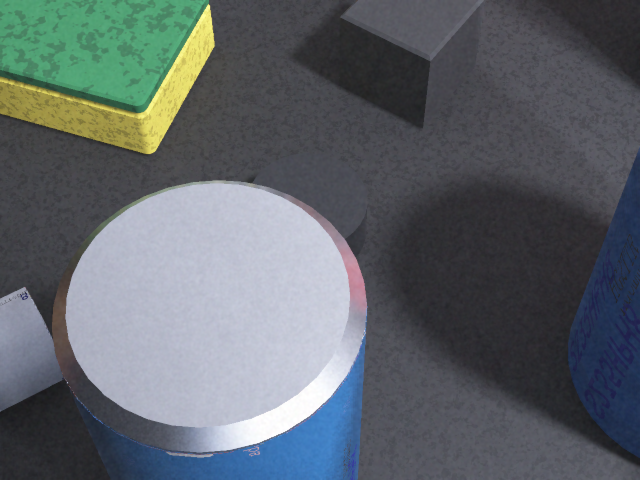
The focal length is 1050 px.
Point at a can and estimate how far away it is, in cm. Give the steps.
Location: (216, 338)
Endpoints: (52, 329), (365, 329)
Size in pixels = 365 - 52 = 313 px
Physical size ~ 7.2 cm
Depth = focal length * physical size / size in pixels = 1050 * 7.2 / 313 = 24.2 cm
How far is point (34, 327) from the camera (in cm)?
33.0
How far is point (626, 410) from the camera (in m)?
0.318
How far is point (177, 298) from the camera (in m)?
0.244
